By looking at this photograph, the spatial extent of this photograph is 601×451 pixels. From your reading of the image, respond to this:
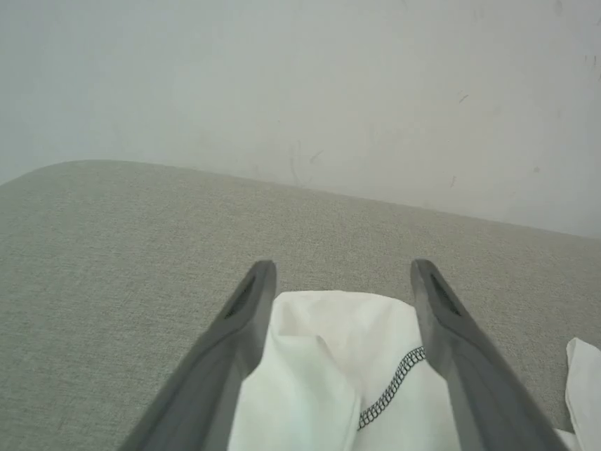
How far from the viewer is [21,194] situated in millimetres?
370

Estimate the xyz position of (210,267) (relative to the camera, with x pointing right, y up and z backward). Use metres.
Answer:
(-0.067, -0.032, -0.272)

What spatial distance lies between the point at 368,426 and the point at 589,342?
0.608ft

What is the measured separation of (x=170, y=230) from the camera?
0.31 metres

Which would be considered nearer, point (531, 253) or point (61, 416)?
point (61, 416)

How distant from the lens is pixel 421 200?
56.5 cm

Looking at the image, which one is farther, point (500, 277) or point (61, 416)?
point (500, 277)

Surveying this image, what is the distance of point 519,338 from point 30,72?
28.26 inches

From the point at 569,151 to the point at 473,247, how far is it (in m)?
0.33

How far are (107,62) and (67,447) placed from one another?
52.2 cm

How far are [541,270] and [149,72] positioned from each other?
56.7cm

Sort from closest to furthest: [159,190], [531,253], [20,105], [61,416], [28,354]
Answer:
[61,416]
[28,354]
[531,253]
[159,190]
[20,105]

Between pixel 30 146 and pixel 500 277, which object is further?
pixel 30 146

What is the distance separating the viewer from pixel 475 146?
50.1 cm

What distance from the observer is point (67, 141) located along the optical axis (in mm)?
615

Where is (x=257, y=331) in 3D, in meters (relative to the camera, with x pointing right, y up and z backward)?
(-0.010, -0.025, -0.085)

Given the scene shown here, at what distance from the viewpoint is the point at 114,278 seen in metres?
0.26

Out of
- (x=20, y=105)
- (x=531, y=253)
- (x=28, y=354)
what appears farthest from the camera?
(x=20, y=105)

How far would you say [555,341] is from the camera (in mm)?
219

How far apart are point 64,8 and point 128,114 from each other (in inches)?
6.12

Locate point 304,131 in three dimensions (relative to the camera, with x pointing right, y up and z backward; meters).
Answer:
(0.006, 0.146, -0.535)

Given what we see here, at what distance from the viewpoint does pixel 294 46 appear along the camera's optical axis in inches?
18.50

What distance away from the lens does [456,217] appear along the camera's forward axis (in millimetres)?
381
